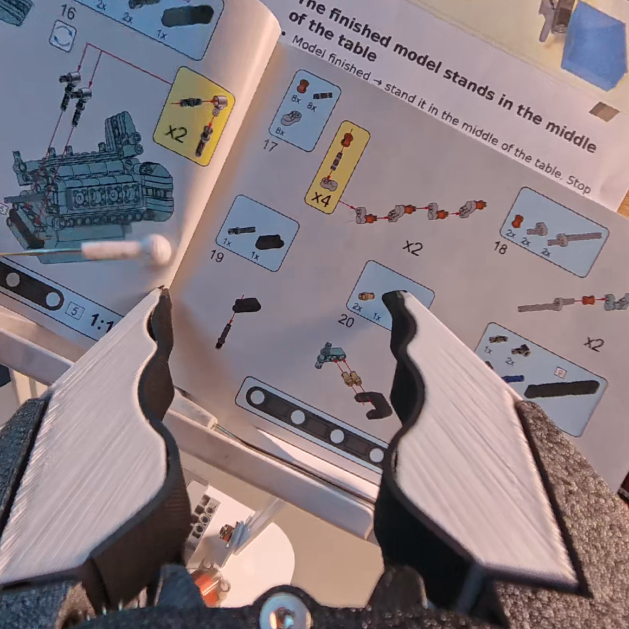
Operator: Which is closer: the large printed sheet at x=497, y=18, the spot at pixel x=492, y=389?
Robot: the spot at pixel x=492, y=389
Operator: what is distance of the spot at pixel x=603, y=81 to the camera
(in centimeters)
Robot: about 16.5 centimeters
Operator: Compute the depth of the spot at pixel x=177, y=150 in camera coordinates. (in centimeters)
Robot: about 14.4 centimeters
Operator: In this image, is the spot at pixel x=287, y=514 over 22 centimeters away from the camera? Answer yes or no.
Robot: yes
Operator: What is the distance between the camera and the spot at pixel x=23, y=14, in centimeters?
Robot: about 13.8 centimeters
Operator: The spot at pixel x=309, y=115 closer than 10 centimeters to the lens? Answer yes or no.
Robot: no
